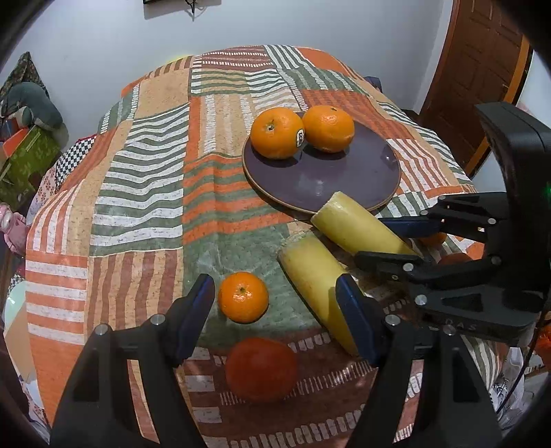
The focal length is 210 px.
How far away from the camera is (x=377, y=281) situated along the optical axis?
16.3cm

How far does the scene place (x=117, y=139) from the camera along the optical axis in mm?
276

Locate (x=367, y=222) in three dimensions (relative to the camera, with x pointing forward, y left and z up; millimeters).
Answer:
(153, -70, 0)

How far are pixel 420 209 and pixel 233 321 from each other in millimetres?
234

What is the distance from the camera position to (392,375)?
0.147 ft

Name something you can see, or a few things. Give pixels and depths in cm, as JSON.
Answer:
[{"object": "small orange", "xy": [242, 296], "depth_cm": 13.7}]

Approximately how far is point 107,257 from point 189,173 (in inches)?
5.52

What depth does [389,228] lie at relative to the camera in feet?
0.536

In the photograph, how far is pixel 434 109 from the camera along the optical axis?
1.400 meters

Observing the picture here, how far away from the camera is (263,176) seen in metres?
0.225

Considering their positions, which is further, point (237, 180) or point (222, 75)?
point (222, 75)

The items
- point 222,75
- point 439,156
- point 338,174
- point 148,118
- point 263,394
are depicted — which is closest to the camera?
point 263,394

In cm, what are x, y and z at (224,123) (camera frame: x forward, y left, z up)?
(31.5, 8.5, 16.2)

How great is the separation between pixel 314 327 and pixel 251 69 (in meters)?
0.520

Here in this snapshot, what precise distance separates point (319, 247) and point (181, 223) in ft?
0.461

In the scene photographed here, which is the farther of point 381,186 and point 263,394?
point 381,186

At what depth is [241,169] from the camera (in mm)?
241

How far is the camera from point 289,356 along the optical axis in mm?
112
